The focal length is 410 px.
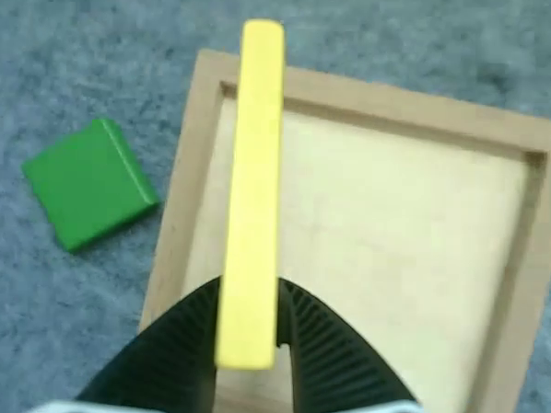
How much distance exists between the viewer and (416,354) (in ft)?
0.440

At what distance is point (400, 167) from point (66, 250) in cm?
11.3

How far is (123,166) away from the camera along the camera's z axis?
13.8 centimetres

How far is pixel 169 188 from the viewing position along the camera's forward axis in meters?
0.136

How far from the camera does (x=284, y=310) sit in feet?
0.360

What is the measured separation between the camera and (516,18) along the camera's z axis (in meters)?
0.132

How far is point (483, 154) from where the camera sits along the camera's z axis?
13.1cm

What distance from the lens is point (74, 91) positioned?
0.489 feet

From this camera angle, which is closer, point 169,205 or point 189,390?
point 189,390

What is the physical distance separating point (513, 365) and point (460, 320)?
0.063 feet

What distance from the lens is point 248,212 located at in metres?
0.101

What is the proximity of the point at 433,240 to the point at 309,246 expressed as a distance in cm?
4.0

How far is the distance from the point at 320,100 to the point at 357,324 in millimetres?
73

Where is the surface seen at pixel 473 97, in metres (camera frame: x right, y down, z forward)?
(0.063, -0.035, 0.133)

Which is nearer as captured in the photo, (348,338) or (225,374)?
(348,338)

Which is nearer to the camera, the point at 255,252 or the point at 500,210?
the point at 255,252

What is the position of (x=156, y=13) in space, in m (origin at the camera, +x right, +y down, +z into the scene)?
(-0.041, -0.067, 0.145)

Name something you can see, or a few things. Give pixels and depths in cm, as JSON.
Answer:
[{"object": "square wooden tray", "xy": [389, 99], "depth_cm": 12.8}]
